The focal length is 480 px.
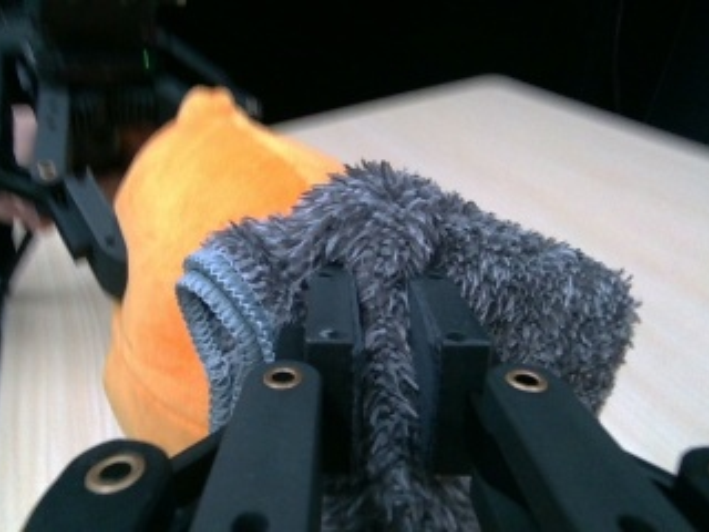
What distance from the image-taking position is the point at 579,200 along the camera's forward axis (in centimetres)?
41.3

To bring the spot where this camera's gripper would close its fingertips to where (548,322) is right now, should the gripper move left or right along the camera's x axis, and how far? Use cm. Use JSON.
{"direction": "right", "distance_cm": 3.7}

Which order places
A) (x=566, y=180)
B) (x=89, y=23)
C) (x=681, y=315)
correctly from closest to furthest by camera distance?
1. (x=89, y=23)
2. (x=681, y=315)
3. (x=566, y=180)

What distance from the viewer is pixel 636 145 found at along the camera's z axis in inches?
19.59

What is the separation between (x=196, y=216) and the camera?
13.9 cm

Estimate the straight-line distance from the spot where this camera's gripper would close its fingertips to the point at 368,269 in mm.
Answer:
21

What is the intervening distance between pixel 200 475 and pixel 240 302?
3.1cm

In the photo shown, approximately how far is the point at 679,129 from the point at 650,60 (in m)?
0.204

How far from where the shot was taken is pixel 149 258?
0.137 meters

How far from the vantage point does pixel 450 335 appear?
0.073 m

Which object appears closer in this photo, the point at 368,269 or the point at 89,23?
the point at 368,269

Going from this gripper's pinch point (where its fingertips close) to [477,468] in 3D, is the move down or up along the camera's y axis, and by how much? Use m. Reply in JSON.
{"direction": "down", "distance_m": 0.022}

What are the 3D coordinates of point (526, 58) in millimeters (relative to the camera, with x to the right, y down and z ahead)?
(440, -533, 1260)

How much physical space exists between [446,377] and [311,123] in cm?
55.6

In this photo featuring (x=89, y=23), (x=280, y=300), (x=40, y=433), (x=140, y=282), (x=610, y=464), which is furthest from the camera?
(x=40, y=433)

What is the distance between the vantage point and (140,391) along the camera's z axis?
0.131 m

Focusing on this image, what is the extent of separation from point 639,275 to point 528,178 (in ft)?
0.489

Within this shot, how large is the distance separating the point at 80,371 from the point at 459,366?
0.281 m

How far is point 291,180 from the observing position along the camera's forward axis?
13.1 cm

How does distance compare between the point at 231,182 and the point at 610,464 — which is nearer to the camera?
the point at 610,464

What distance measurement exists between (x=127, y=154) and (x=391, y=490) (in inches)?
7.76

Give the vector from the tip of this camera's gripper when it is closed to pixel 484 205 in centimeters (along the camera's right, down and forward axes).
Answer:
(10.7, -5.8, 30.2)

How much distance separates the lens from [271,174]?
0.443ft

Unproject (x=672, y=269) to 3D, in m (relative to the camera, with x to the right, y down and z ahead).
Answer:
(0.213, 0.002, 0.335)

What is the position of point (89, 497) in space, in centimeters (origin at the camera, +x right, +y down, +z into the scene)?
(-2.8, 2.4, 4.9)

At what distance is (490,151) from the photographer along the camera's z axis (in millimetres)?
498

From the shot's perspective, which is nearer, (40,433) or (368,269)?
(368,269)
